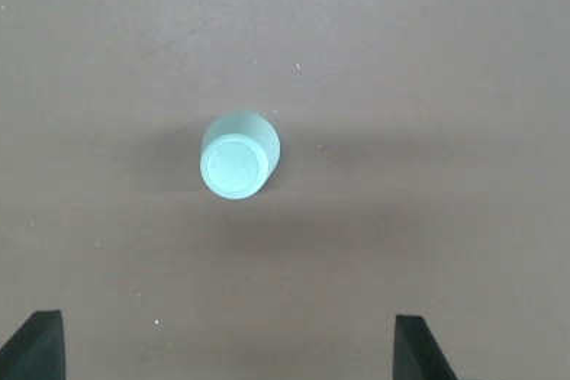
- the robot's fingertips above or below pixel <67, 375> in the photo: Above
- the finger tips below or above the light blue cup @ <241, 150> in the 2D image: Below
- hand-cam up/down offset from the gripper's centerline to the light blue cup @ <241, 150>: Up: 0.4 centimeters
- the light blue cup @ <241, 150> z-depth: 46.1 centimeters
